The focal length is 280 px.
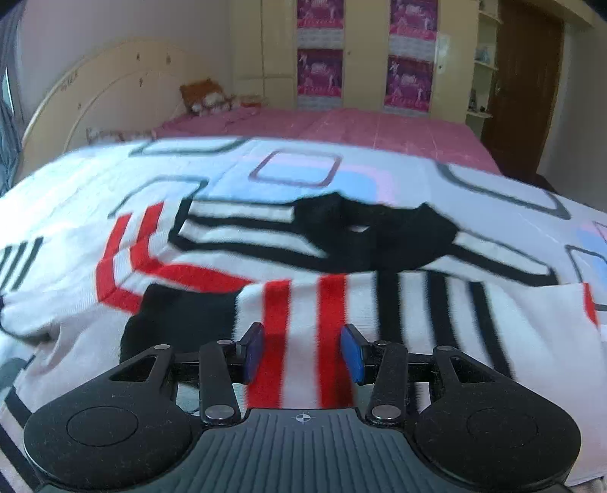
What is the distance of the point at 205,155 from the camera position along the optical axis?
0.40 metres

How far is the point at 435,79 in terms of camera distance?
176.0 cm

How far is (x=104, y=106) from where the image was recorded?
95.9cm

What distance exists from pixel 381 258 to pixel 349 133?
44.98 inches

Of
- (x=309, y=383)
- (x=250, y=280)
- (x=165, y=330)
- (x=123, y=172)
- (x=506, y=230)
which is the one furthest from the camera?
(x=123, y=172)

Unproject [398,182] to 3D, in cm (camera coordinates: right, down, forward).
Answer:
(11.7, -9.8, 32.5)

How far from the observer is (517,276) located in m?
0.20

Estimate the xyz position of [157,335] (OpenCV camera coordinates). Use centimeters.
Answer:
(-9.1, 4.6, 15.5)

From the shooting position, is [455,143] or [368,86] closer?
[455,143]

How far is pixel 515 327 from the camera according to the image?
0.513ft

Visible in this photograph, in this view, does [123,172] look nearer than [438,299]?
No

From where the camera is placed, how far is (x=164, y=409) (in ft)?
0.17

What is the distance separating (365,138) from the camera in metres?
1.14

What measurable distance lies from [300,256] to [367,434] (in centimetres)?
17.6

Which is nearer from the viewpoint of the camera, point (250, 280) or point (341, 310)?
point (341, 310)

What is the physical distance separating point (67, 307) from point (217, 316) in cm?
13.6

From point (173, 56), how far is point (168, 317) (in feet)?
6.23

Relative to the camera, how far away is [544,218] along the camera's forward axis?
0.926ft

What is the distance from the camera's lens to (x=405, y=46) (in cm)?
163.8

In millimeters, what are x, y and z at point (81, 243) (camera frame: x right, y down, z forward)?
(-250, -21, 245)

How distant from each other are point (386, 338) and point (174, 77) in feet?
6.32

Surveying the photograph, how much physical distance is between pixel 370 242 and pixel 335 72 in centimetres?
231.0

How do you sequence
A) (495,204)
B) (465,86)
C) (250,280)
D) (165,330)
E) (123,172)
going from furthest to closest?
(465,86) → (123,172) → (495,204) → (250,280) → (165,330)
